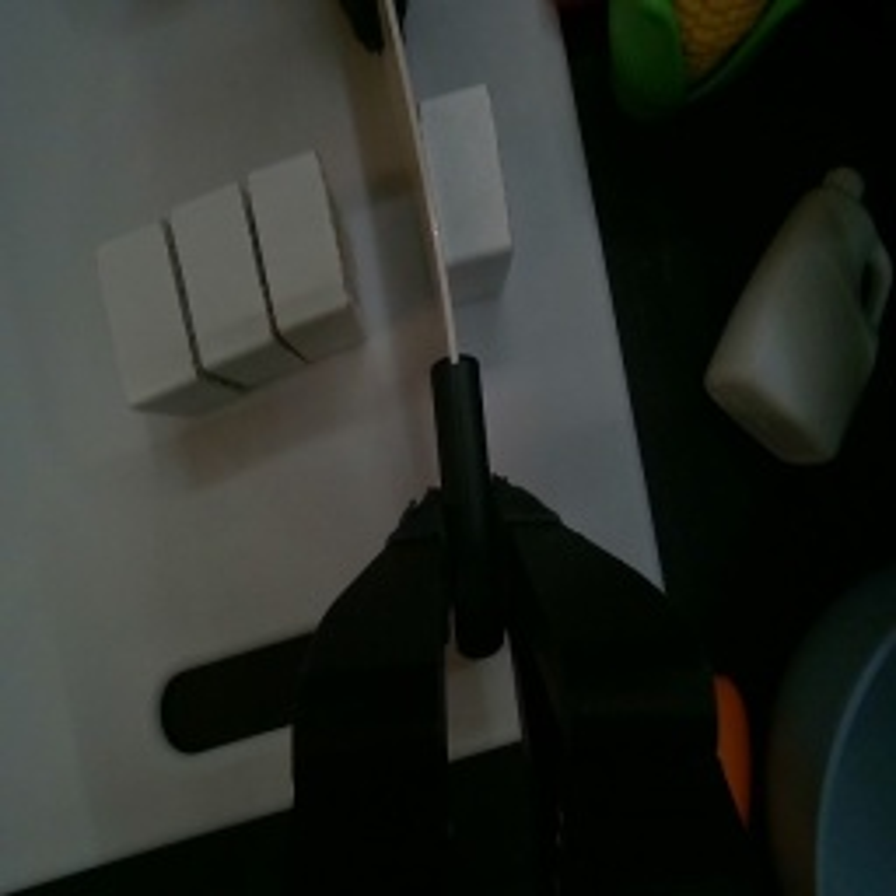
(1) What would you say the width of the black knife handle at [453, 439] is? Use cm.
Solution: approx. 1.1 cm
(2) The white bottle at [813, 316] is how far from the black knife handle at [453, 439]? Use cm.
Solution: approx. 12.5 cm
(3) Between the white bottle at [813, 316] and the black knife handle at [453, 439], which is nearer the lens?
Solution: the black knife handle
